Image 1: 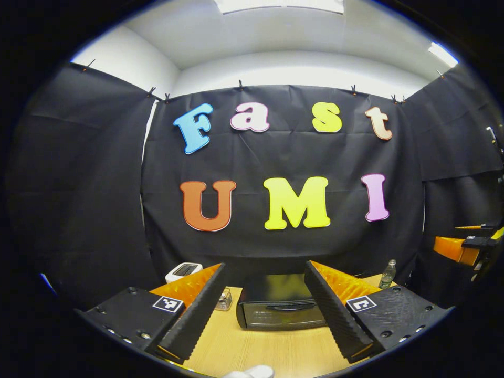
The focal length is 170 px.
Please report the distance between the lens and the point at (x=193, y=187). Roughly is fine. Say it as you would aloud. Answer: Eighty-one centimetres.
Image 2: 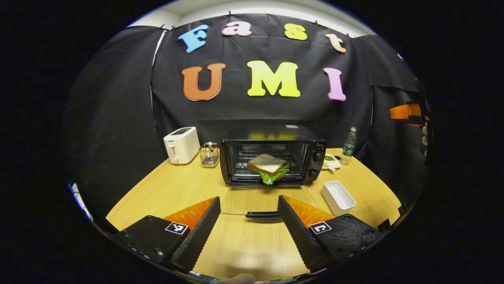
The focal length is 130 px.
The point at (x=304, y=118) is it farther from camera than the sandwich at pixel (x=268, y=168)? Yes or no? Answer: Yes.
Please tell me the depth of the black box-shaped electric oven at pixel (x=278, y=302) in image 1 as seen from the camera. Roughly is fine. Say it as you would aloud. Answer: Thirty-four centimetres.
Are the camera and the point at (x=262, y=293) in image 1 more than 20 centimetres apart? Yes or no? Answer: Yes.
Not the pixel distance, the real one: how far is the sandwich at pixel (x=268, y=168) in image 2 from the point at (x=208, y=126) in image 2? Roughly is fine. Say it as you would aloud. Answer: Fifty-three centimetres.
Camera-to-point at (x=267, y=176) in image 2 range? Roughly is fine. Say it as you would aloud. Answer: Thirty-seven centimetres.
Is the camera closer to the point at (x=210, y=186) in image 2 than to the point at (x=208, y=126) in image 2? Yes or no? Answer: Yes.
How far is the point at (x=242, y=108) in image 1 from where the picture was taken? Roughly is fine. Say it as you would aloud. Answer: Eighty-four centimetres.
